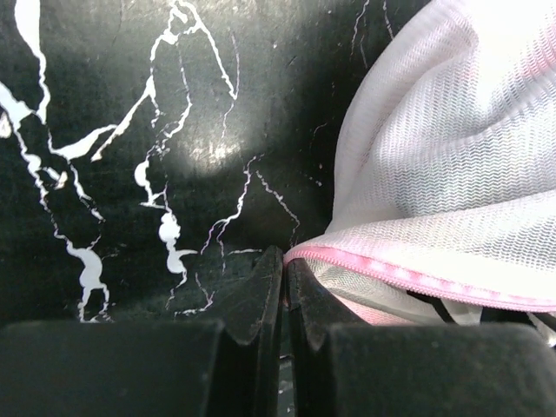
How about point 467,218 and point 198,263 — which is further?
point 198,263

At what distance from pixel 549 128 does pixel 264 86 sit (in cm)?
10.1

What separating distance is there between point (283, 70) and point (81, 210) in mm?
97

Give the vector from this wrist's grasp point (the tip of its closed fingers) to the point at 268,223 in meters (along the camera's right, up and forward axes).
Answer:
(-0.007, 0.012, 0.030)

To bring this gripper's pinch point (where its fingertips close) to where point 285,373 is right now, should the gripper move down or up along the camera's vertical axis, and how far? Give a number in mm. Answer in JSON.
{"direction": "down", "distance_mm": 79}

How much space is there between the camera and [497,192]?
10.7cm

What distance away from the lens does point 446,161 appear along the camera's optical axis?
110 millimetres

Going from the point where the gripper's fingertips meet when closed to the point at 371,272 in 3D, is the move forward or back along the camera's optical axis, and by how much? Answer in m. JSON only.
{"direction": "back", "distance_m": 0.039}

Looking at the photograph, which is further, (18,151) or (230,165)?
(230,165)

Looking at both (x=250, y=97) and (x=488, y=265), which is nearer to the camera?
(x=488, y=265)

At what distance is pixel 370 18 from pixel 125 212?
0.133 m

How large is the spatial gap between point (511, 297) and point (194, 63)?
0.427 feet

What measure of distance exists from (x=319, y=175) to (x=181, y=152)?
0.218 feet

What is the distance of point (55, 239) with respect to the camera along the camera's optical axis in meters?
0.141

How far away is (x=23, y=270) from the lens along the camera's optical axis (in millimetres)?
141

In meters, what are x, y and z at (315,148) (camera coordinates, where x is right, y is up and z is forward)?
(0.018, 0.028, 0.175)

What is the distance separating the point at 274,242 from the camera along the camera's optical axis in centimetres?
18.4

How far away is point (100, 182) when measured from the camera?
142 millimetres

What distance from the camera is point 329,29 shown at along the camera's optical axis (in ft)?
0.521

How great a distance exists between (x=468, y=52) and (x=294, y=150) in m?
0.080

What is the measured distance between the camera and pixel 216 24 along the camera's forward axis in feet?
0.458

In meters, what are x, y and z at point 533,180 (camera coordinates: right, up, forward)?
(0.073, 0.008, 0.104)

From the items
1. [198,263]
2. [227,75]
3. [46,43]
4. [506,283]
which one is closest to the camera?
[506,283]

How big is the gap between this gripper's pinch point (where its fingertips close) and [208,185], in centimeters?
4.4

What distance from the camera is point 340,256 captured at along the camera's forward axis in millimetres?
115

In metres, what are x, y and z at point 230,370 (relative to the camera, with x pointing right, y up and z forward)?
(-0.006, -0.019, 0.044)

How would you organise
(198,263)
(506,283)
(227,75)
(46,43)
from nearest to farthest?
1. (506,283)
2. (46,43)
3. (227,75)
4. (198,263)
